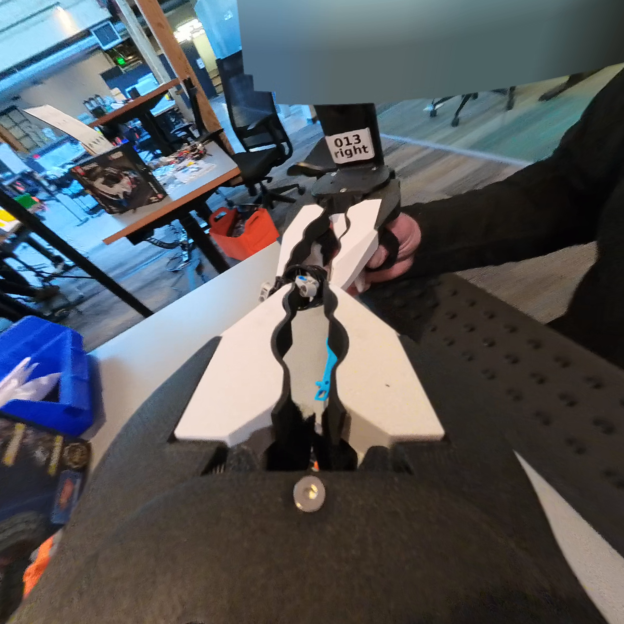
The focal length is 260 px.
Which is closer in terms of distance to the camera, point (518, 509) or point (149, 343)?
point (518, 509)

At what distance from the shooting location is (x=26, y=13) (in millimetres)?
4086

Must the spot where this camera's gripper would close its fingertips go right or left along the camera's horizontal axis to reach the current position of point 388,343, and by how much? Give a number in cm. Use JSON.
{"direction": "right", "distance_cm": 2.6}

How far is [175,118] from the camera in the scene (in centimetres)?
465.3

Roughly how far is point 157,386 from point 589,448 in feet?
1.473

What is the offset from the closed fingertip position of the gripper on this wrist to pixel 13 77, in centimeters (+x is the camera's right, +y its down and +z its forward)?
(-491.8, -385.7, 416.6)

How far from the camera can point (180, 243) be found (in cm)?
240.3

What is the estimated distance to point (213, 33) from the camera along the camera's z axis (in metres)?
4.753

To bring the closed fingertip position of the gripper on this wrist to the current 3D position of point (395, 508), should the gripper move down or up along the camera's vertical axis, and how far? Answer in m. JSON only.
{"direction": "down", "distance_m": 0.051}

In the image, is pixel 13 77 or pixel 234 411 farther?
pixel 13 77

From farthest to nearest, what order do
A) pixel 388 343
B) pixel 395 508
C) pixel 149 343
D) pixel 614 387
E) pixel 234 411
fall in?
pixel 149 343, pixel 614 387, pixel 388 343, pixel 234 411, pixel 395 508

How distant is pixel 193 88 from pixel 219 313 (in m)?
2.794

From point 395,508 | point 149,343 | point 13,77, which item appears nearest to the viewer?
point 395,508

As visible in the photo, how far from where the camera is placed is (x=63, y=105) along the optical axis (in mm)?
4649

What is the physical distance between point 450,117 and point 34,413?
126.61 inches

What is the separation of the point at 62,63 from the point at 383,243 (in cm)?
742.1

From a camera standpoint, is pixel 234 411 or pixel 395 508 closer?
pixel 395 508

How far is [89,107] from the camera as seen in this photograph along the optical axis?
418.9cm

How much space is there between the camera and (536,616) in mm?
36

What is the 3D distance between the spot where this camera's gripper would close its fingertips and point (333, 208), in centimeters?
11.9

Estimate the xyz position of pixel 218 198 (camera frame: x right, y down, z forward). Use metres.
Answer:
(-1.062, -1.295, 2.976)

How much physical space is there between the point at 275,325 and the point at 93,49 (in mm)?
7487

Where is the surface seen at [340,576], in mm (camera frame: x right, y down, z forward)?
(4, 40, 40)

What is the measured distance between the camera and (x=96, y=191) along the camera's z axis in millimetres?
1394

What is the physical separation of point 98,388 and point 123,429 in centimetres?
46.2

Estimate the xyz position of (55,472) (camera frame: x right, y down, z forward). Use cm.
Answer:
(-28.0, 17.4, 28.5)

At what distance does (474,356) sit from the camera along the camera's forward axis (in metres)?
0.234
